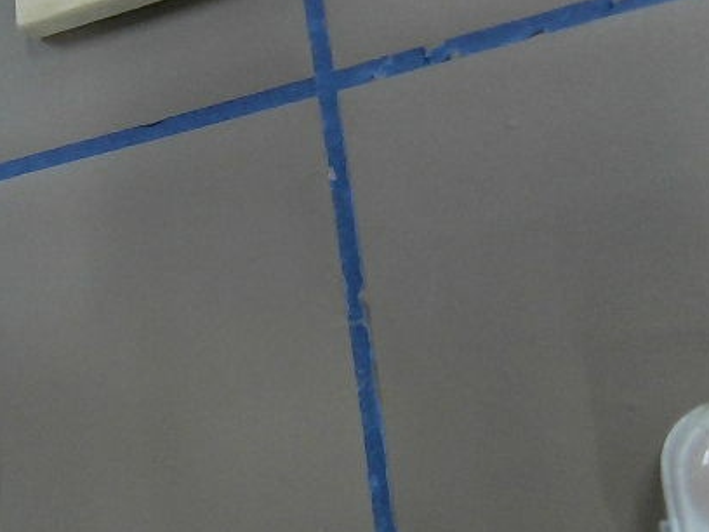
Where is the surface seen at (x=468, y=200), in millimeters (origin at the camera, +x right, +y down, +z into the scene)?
(50, -29, 365)

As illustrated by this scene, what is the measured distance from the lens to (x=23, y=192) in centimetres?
43.4

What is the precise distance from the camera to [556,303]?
351 mm

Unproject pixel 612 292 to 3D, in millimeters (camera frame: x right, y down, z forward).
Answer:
(106, 11, 345)

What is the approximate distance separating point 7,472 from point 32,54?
0.233m

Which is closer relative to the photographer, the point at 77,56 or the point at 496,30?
the point at 496,30

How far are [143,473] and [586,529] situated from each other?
20.8cm

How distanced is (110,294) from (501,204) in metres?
0.203

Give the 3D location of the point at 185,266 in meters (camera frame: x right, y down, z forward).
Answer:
(-0.086, 0.000, 0.401)

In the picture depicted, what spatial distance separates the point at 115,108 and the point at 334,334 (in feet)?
0.566

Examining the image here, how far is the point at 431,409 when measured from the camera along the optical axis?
0.361 m

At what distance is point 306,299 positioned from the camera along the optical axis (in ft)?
1.253

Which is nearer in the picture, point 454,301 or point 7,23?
point 454,301

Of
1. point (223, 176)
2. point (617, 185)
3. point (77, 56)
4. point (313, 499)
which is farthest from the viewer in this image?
point (77, 56)

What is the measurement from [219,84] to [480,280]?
0.540 feet

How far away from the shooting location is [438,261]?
366 millimetres

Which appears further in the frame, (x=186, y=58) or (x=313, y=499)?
(x=186, y=58)

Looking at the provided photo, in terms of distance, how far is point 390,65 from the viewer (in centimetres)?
38.1

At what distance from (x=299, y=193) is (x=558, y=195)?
0.388 ft

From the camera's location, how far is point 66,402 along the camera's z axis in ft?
1.359

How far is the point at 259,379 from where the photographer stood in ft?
1.262

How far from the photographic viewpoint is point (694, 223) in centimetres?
33.9

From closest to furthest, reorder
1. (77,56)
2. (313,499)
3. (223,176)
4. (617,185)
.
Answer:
(617,185) < (313,499) < (223,176) < (77,56)
